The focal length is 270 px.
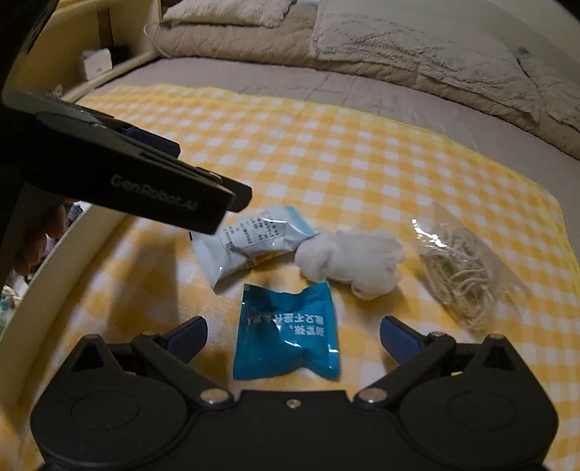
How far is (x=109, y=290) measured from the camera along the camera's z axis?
18.3cm

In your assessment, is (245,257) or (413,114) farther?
(413,114)

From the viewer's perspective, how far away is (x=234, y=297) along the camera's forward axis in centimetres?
19.0

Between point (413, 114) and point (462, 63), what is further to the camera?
point (462, 63)

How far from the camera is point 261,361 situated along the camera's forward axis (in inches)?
5.98

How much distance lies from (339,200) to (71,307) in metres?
0.27

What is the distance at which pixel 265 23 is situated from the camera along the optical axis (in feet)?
1.85

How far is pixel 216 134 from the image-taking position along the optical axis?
0.34 metres

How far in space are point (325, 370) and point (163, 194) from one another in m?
0.13

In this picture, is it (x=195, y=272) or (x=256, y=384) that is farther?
(x=195, y=272)

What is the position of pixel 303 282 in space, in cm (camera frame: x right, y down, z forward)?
(0.4, 2.3, 20.1)

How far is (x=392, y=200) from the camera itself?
266 mm

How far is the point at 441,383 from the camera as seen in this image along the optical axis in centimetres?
5.6

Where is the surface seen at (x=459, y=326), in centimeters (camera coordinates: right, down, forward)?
(12.7, 5.9, 17.9)

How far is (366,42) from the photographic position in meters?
0.52

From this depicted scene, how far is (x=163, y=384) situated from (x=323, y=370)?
11.6 centimetres
